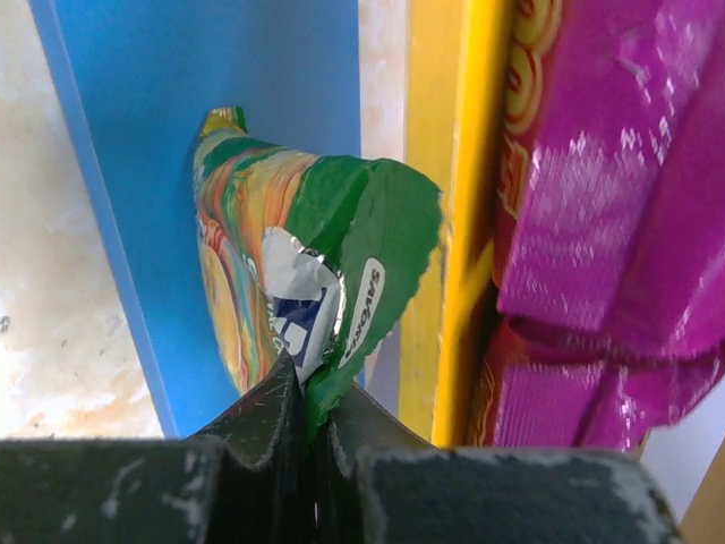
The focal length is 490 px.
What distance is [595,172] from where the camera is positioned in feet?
0.35

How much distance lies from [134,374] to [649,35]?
0.22m

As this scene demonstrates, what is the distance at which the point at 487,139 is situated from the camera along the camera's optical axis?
121 millimetres

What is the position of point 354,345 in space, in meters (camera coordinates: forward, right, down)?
(0.099, -0.002, 0.015)

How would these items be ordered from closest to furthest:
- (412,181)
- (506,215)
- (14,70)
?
(412,181) → (506,215) → (14,70)

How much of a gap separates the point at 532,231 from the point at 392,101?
31.5 centimetres

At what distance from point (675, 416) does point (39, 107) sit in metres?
0.22

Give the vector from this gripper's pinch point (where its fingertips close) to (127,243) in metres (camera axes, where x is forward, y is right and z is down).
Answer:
(0.042, -0.079, -0.033)

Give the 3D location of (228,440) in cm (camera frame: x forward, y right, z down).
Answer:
(7.1, -2.0, 2.5)

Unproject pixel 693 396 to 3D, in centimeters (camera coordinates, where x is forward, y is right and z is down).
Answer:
(14.3, 9.2, 3.5)

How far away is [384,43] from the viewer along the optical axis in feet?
1.22

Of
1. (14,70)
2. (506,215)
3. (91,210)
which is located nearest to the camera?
(506,215)

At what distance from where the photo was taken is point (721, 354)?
0.460 feet

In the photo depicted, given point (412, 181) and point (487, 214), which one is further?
point (487, 214)

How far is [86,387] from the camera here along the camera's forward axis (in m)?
0.20

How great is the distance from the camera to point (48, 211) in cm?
16.9

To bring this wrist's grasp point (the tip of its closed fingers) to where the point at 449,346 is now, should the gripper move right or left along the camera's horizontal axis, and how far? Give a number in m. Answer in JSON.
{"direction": "right", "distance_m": 0.040}

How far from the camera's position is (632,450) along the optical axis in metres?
0.15

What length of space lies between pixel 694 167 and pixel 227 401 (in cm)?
24.2

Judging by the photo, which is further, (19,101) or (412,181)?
(19,101)

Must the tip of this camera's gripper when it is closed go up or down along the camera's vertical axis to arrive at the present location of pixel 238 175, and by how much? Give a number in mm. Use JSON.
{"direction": "up", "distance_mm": 53}

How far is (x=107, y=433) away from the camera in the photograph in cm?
21.4

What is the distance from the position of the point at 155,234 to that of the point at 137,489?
18.9cm

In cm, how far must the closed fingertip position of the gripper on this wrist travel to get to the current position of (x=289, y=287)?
4.2

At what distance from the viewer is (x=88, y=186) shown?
0.18 meters

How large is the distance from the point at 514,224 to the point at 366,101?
0.893 feet

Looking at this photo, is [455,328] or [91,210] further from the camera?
[91,210]
